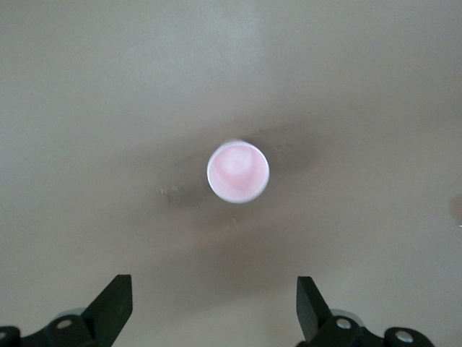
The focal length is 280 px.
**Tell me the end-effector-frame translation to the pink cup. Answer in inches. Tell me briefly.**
Shift 0.7 in to the right, 2.1 in up and 10.2 in forward.

